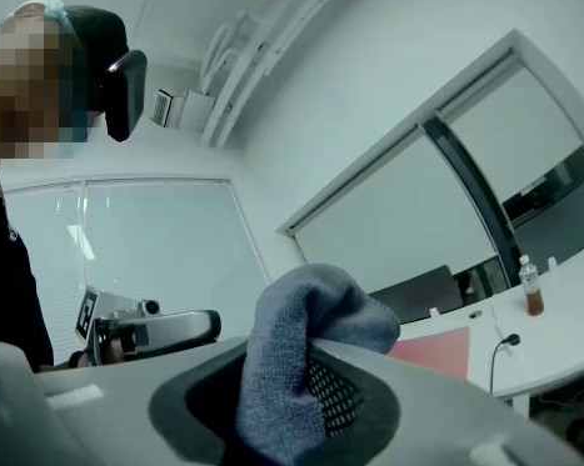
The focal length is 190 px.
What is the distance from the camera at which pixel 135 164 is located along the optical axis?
0.92m

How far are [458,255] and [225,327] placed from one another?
1200 mm

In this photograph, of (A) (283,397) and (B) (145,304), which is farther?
(B) (145,304)

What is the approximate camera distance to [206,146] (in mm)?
1301

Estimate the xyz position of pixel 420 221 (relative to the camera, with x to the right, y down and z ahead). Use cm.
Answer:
(56.9, -5.5, 74.9)

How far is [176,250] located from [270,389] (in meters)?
1.07

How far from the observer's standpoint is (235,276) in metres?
1.11

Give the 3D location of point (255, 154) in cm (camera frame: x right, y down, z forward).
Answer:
(-26.7, -59.1, 134.4)

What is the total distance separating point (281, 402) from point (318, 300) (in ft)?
0.18

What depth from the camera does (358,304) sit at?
0.11 m

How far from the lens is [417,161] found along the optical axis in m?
0.76

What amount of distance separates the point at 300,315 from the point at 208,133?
1537 millimetres

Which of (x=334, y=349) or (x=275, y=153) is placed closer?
(x=334, y=349)

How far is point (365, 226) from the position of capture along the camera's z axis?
90.4 cm

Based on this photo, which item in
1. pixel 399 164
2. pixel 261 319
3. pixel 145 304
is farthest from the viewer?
pixel 399 164

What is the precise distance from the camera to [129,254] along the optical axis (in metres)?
0.76

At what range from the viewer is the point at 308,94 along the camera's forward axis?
1.03 meters

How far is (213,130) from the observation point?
123.4 cm

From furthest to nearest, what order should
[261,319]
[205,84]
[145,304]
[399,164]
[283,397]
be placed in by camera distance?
1. [205,84]
2. [399,164]
3. [145,304]
4. [261,319]
5. [283,397]

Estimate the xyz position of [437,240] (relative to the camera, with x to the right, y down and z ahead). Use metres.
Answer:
(0.626, 0.026, 0.705)

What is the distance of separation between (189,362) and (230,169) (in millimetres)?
1483

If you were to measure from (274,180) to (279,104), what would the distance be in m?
0.56

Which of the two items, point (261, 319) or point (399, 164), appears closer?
point (261, 319)
